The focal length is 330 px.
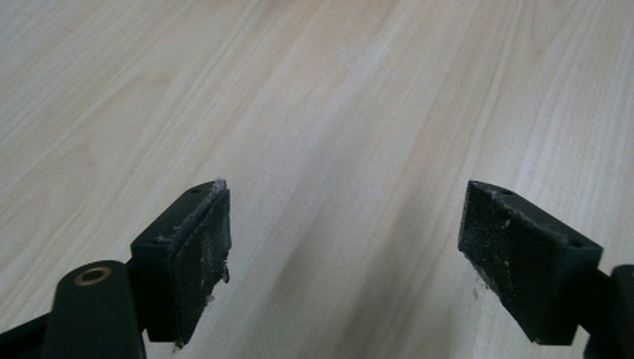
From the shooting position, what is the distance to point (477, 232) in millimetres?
92

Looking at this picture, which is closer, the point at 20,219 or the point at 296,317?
the point at 296,317

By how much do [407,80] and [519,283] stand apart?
0.386ft

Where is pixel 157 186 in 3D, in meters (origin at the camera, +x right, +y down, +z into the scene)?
(-0.076, 0.003, 0.154)

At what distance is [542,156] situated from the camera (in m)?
0.145

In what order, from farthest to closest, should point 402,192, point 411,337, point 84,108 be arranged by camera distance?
1. point 84,108
2. point 402,192
3. point 411,337

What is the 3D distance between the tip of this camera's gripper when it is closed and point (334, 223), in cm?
3.0

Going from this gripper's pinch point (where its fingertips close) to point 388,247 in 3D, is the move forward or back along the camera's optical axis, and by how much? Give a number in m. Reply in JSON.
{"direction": "forward", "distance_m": 0.022}

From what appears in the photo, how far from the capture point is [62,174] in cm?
16.1

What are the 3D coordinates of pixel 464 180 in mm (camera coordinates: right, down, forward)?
(65, 0, 144)

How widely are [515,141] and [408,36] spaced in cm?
7.8

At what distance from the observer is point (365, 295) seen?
12.9 cm

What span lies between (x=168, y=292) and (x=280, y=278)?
7.3cm

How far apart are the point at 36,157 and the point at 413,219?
0.623ft

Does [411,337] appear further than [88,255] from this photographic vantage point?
No

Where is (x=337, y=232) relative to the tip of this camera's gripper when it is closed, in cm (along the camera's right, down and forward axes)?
(-0.1, 1.5, 2.6)

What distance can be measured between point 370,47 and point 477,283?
127 mm

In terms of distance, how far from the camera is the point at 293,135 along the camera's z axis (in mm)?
159

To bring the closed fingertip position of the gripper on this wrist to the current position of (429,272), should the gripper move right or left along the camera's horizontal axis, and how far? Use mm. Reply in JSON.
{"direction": "right", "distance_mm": 36}

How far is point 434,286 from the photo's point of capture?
0.421 ft

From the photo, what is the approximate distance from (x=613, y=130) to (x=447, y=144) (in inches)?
2.94

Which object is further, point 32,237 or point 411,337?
point 32,237

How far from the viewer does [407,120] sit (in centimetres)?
15.7

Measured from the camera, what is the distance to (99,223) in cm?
15.0

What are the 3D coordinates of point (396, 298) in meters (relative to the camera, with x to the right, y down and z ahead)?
(0.032, 0.047, 0.128)

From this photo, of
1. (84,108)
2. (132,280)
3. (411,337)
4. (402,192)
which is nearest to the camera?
(132,280)

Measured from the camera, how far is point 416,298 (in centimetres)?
12.7
